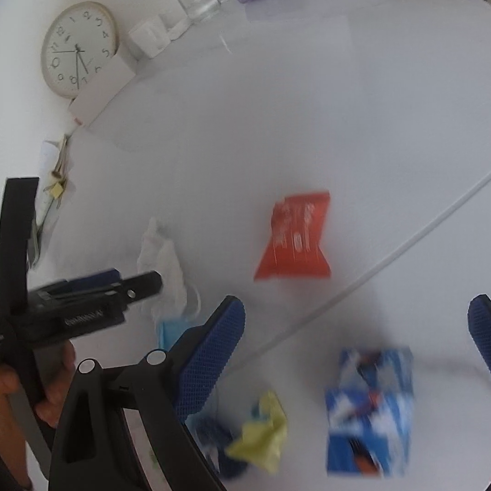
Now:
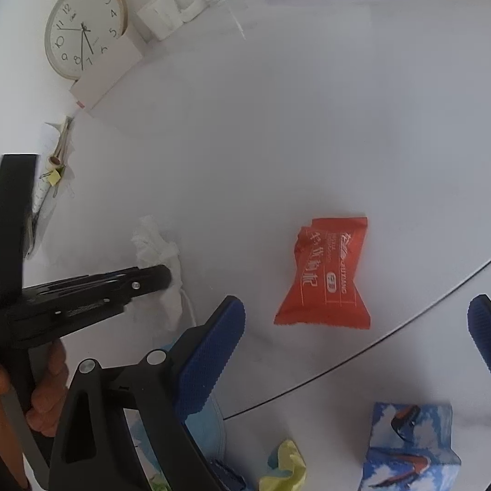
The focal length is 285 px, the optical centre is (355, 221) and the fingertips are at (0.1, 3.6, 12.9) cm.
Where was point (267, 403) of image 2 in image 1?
[251, 360]
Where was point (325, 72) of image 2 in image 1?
[298, 77]
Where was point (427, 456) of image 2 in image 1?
[388, 396]
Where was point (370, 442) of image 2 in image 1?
[339, 385]
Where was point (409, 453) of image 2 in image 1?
[373, 394]
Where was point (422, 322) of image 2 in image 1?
[383, 276]
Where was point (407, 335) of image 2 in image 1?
[369, 289]
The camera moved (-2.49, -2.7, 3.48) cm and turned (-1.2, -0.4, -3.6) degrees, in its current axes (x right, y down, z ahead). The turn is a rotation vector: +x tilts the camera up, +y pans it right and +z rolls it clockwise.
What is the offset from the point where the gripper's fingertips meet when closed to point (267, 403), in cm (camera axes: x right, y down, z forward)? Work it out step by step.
Same point in image 1: (251, 360)
Lens distortion: too large to triangulate
Depth ≈ 15.8 cm
Right of the camera ≈ -6.0 cm
Down from the camera ≈ 12.5 cm
From the fingertips = (right, down, depth) − fingertips = (-6.0, 12.5, 15.8) − (0.1, 3.6, 12.9) = (-6.1, 8.9, 2.9) cm
If I closed now, would that point be between the fingertips? no
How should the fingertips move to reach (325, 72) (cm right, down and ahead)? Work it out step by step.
Same point in image 1: (298, 77)
Lens distortion: too large to triangulate
Depth ≈ 25.7 cm
Right of the camera ≈ -3.0 cm
Down from the camera ≈ -14.9 cm
From the fingertips = (right, down, depth) − fingertips = (-3.0, -14.9, 25.7) − (0.1, 3.6, 12.9) = (-3.1, -18.5, 12.8) cm
If I closed now, would that point be between the fingertips? no
